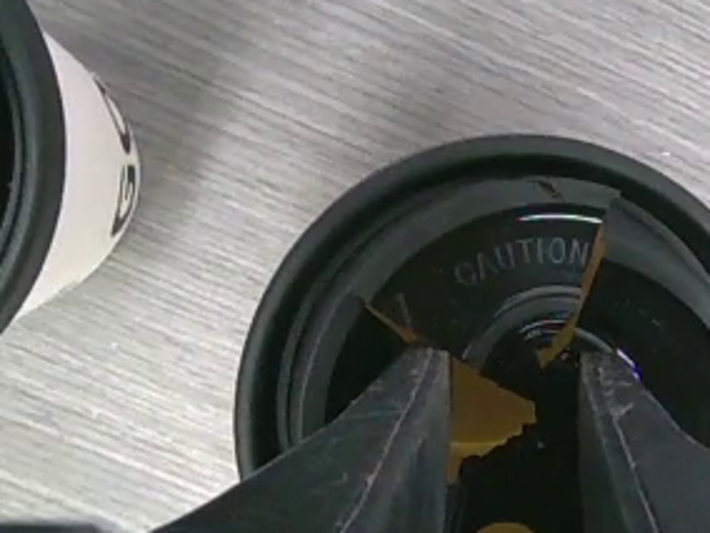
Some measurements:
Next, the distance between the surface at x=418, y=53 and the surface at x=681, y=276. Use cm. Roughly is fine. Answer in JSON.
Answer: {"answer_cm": 13}
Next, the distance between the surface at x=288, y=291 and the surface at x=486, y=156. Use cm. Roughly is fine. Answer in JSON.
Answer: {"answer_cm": 4}
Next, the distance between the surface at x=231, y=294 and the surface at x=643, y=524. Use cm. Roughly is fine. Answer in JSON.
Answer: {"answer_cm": 20}
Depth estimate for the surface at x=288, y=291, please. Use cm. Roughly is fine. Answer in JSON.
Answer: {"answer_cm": 16}
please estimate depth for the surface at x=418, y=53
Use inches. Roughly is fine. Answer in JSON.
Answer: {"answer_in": 10}
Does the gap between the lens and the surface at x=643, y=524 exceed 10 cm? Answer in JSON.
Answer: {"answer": false}
